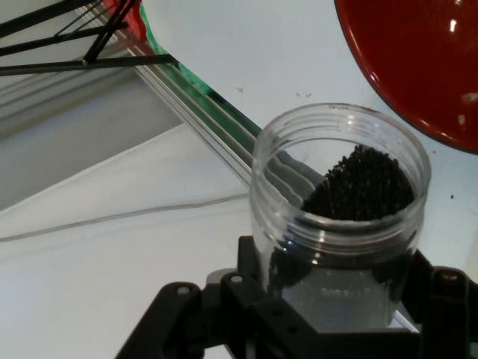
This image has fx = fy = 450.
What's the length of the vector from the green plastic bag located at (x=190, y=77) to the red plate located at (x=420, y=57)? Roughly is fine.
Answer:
Approximately 65 cm.
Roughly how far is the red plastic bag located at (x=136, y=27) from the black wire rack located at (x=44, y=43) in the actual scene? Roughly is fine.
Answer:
Approximately 20 cm.
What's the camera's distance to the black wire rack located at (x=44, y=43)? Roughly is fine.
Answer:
Approximately 93 cm.
